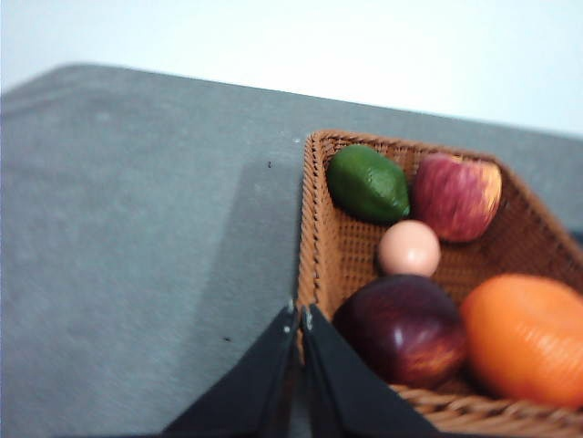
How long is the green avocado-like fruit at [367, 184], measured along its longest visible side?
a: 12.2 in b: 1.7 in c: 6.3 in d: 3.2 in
d
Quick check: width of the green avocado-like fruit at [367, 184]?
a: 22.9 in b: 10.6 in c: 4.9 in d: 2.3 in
d
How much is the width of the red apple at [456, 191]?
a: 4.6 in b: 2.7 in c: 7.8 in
b
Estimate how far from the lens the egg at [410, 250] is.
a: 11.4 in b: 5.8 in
a
